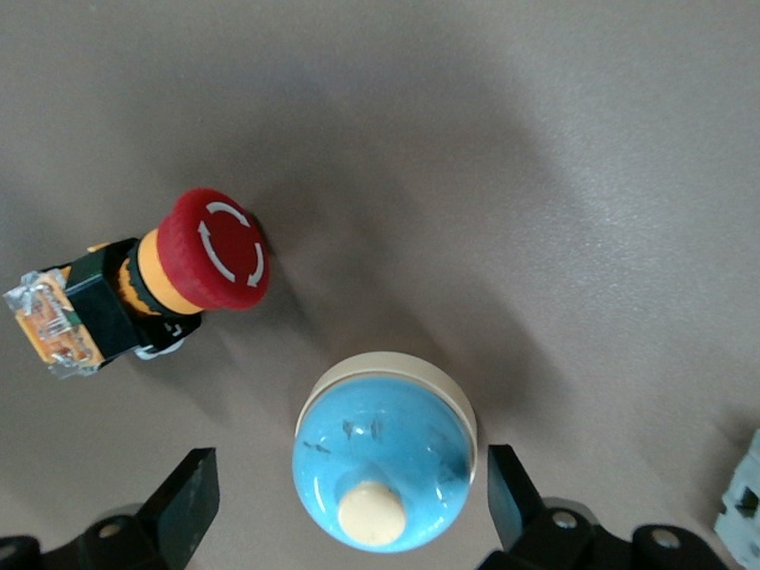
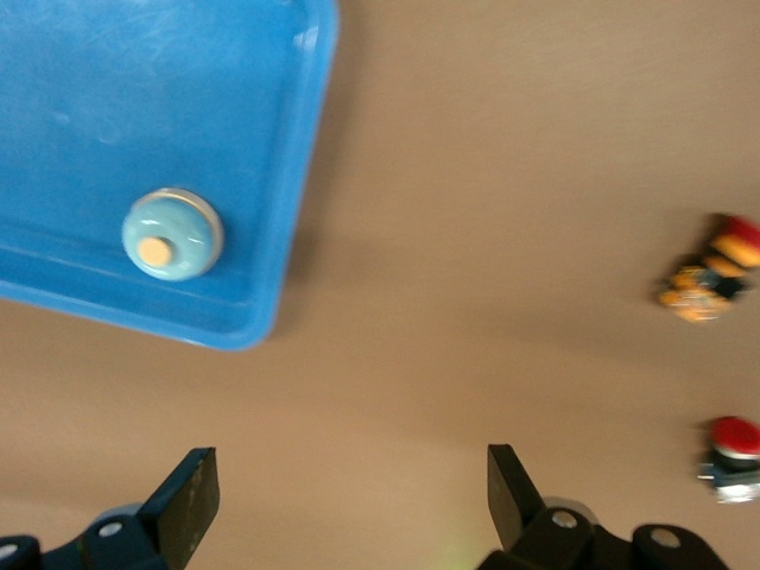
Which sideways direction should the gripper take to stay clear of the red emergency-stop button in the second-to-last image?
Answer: right
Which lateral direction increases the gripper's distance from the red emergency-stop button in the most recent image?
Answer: left
